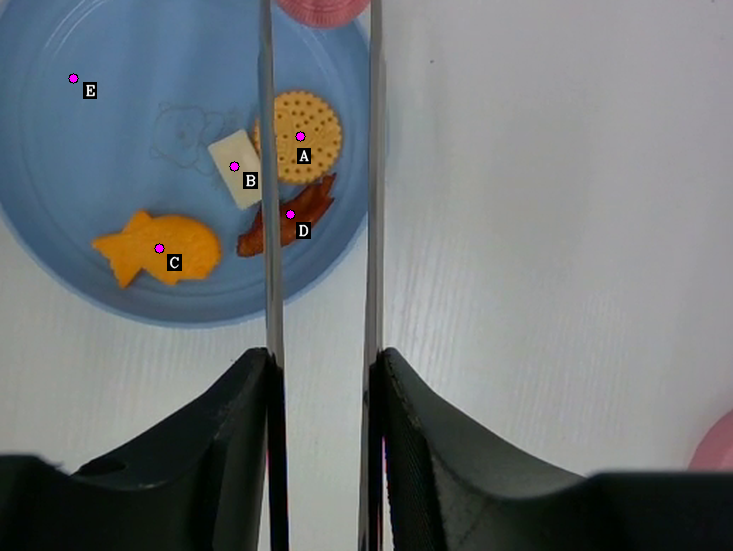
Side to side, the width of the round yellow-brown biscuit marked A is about 35 millimetres.
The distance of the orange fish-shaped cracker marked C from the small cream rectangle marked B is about 57 millimetres.
